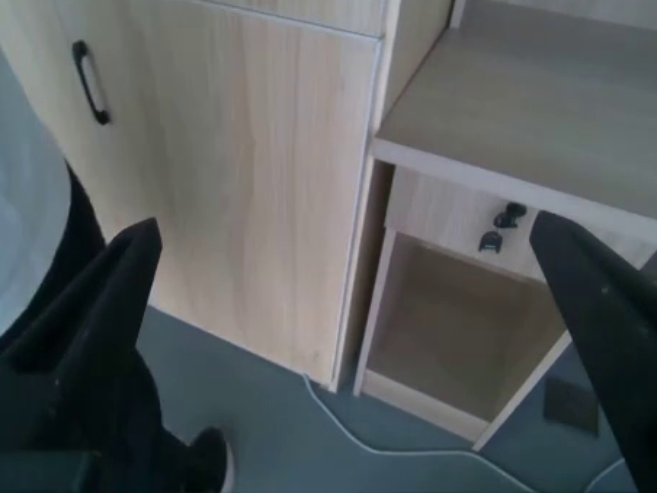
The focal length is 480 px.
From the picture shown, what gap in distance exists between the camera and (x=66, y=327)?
89 mm

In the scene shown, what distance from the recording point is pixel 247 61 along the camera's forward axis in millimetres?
549

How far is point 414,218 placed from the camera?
62.7 centimetres

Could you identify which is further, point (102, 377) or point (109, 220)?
point (109, 220)

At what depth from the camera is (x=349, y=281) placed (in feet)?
2.462

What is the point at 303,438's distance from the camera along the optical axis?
3.314ft

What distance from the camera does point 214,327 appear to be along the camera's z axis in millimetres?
1037

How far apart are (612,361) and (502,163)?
1.560 ft

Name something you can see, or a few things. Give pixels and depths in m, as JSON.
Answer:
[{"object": "black handle", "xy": [85, 85], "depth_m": 0.643}, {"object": "pale wooden cabinet door", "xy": [256, 170], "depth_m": 0.662}]

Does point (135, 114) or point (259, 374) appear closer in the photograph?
point (135, 114)

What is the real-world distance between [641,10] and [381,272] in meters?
0.562

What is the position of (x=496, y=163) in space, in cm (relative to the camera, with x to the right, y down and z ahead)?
(18.4, -9.0, 53.9)

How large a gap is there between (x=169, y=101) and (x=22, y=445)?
0.636m

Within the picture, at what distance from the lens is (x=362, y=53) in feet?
1.617

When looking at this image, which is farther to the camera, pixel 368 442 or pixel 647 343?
pixel 368 442

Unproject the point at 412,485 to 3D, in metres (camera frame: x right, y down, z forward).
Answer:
(0.168, 0.486, 0.976)

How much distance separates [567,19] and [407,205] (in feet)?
1.470

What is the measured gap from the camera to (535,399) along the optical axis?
44.06 inches
